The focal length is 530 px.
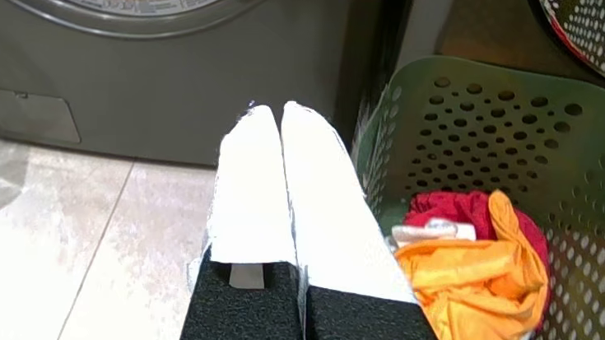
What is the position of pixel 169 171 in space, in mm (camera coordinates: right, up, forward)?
(-247, -3, 962)

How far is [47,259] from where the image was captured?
32.71 inches

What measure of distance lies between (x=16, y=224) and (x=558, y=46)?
0.848 m

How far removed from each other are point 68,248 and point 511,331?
0.658m

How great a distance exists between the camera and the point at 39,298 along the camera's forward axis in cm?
79.0

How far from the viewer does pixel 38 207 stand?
0.889 m

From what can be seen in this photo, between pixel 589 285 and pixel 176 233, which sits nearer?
pixel 589 285

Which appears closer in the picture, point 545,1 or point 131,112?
point 545,1

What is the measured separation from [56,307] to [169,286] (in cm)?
17.5

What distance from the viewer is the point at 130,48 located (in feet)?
2.463

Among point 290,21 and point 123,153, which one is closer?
point 290,21

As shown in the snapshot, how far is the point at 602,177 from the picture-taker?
0.698 meters

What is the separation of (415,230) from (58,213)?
0.590 meters

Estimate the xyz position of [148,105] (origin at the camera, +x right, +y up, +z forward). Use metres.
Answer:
(-0.254, 0.105, 0.845)

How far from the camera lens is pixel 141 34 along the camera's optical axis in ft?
2.387

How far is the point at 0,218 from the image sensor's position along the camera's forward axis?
0.868 metres

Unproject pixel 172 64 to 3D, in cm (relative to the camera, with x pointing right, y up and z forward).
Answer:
(-19.6, 15.8, 77.1)

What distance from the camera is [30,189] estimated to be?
2.993 ft

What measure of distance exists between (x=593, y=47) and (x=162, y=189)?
67.4cm

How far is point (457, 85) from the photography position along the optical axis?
0.724 m

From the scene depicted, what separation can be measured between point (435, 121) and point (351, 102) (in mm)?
134
